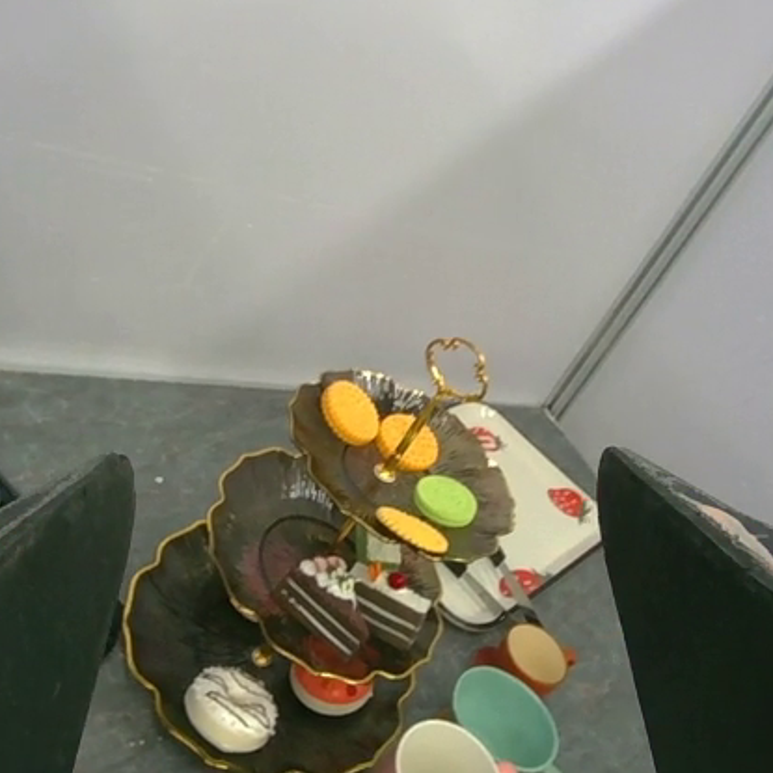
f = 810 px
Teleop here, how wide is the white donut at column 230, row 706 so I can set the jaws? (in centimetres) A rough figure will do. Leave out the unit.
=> 7
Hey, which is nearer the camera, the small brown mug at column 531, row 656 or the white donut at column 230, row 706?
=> white donut
